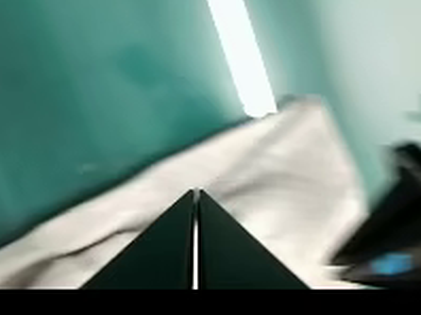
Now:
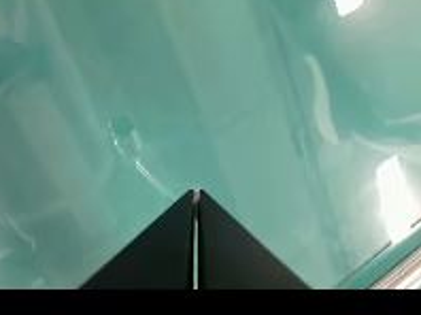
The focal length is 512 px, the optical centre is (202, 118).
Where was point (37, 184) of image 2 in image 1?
out of view
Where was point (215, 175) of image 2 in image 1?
out of view
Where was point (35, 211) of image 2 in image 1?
out of view
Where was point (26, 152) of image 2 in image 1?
out of view
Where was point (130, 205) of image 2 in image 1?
out of view
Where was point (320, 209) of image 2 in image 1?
out of view
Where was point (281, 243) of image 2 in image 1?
out of view
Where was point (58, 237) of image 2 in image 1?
out of view
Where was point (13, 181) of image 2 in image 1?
out of view
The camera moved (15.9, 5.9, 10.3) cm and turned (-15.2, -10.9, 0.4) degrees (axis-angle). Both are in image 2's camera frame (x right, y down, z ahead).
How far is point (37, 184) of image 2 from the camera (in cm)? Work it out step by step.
In image 1: out of view, so can't triangulate
Depth ≈ 32.2 cm
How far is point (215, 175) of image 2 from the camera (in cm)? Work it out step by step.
In image 1: out of view, so can't triangulate
Depth ≈ 38.1 cm
